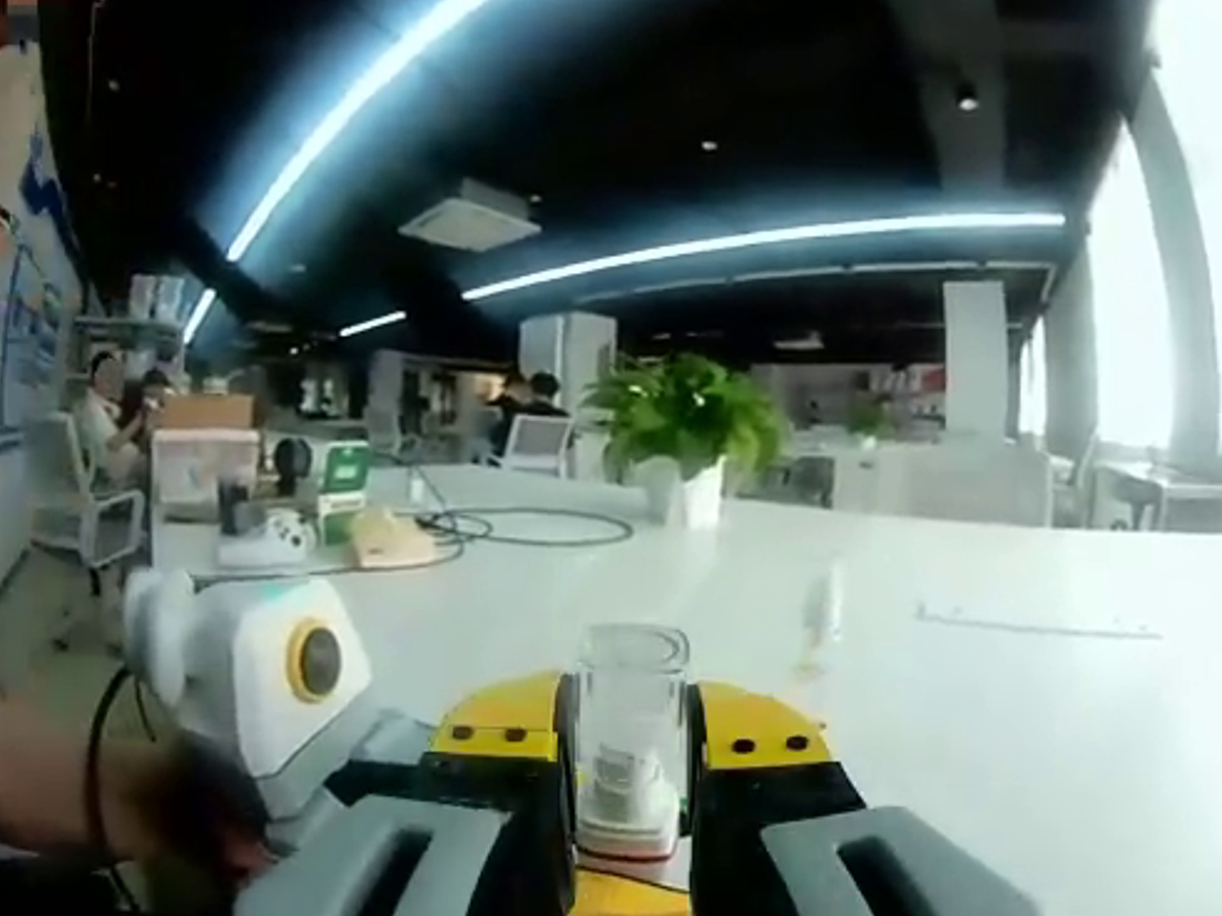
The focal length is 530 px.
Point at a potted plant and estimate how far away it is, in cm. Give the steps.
Position in the image: (685, 414)
Opposite edges: (633, 476), (735, 374)
Apparent size = sqrt((735 - 633)**2 + (476 - 374)**2) = 144 px
True size ~ 25.9 cm
Depth = focal length * true size / apparent size = 530 * 25.9 / 144 = 95.3 cm
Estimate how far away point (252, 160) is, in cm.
244.4
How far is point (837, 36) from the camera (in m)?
1.839
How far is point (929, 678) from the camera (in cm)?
34.8
